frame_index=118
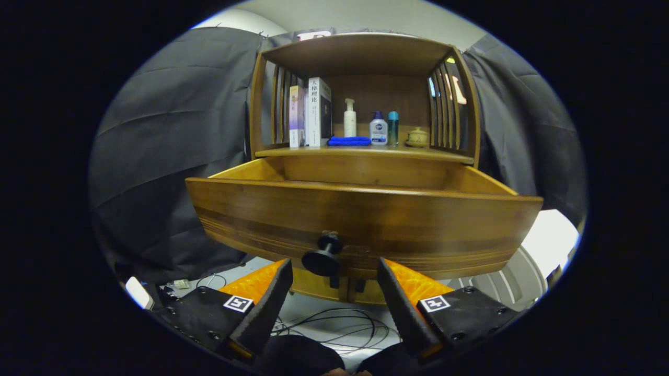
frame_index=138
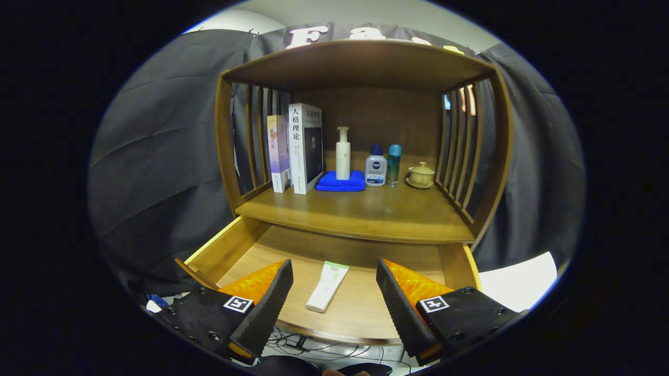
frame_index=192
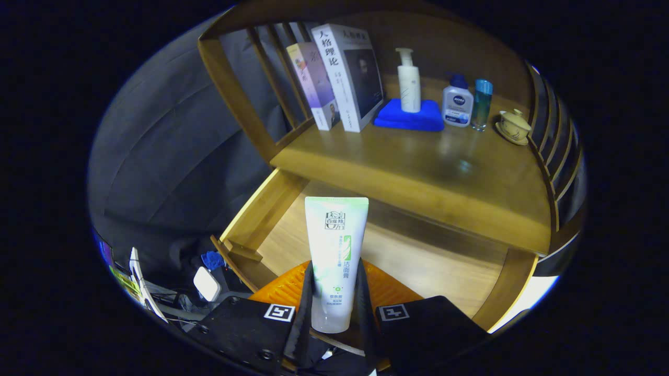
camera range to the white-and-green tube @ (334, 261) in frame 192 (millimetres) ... 107
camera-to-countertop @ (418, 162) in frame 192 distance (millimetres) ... 228
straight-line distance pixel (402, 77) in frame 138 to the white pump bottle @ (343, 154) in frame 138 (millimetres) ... 324
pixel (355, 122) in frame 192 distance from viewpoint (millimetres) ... 286
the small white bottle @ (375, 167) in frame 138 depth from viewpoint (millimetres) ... 481
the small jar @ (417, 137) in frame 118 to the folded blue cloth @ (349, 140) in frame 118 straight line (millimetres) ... 246
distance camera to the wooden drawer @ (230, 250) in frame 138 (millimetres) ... 319
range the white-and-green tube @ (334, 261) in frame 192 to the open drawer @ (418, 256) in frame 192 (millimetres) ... 208
